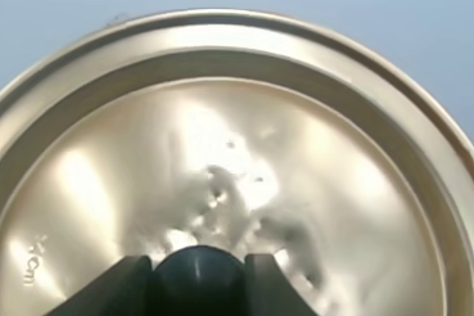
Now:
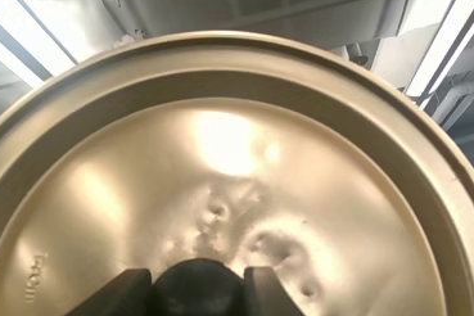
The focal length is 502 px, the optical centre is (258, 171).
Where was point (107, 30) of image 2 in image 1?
out of view
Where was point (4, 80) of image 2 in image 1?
out of view
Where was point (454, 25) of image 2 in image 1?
out of view
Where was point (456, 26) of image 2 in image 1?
out of view
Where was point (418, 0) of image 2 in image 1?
out of view
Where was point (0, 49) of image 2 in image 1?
out of view
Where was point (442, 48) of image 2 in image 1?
out of view
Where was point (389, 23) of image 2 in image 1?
out of view
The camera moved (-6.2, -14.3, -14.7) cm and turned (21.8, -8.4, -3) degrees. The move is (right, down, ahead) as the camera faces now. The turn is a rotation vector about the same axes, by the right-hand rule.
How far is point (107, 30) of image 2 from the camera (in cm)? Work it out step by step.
Same point in image 1: out of view, so can't triangulate
Estimated depth ≈ 251.1 cm
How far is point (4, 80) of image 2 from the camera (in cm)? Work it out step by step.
Same point in image 1: out of view, so can't triangulate
Estimated depth ≈ 266.6 cm
